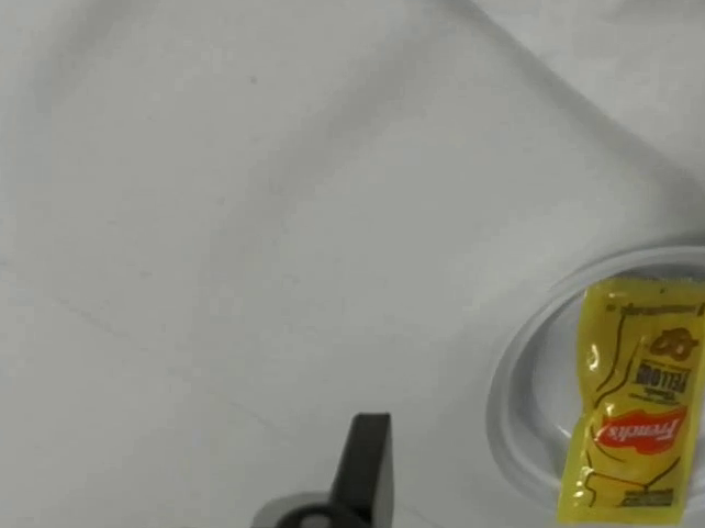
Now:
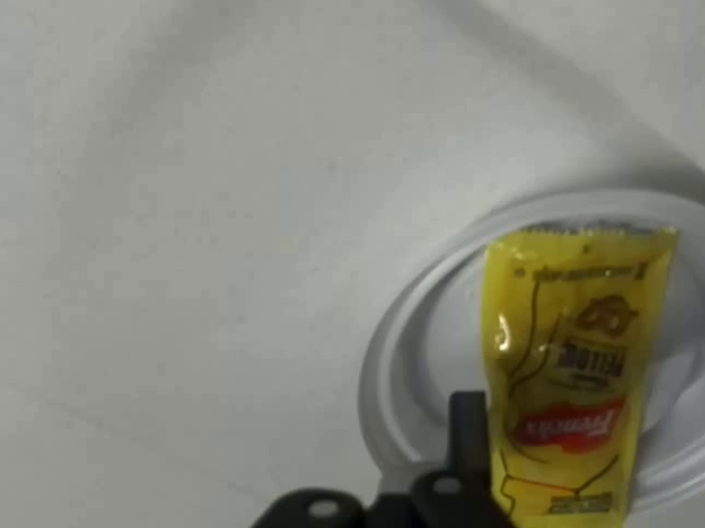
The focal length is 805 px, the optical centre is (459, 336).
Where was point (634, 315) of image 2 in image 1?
[695, 344]
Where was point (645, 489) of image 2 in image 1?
[700, 486]
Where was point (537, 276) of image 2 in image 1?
[623, 311]
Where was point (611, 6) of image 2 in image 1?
[693, 115]
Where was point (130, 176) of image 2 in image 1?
[334, 229]
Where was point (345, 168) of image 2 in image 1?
[490, 226]
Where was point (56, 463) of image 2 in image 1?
[227, 458]
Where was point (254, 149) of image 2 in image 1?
[427, 211]
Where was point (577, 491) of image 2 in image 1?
[646, 486]
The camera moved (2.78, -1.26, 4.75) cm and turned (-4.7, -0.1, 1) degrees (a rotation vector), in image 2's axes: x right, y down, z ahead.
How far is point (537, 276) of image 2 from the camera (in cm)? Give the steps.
Same point in image 1: (623, 311)
Lens distortion: small
With the camera's turn undone = (623, 311) rotated by (4.7, 0.1, -1) degrees = (624, 242)
Parallax in x = 624 − 537 = 87 px
Pixels from centre = 624 − 459 = 165 px
Depth = (focal length × move right − pixels from centre × move ahead) ÷ parallax = (805 × 2.78 − 165 × 4.75) ÷ 87 = (2237.9 − 783.75) ÷ 87 = 1454.15 ÷ 87 = 16.7 cm
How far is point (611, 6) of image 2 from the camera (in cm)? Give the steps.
Same point in image 1: (693, 115)
Lens distortion: small
With the camera's turn undone = (693, 115) rotated by (4.7, 0.1, -1) degrees = (696, 38)
Parallax in x = 696 − 611 = 85 px
Pixels from centre = 696 − 459 = 237 px
Depth = (focal length × move right − pixels from centre × move ahead) ÷ parallax = (805 × 2.78 − 237 × 4.75) ÷ 85 = (2237.9 − 1125.75) ÷ 85 = 1112.15 ÷ 85 = 13.1 cm
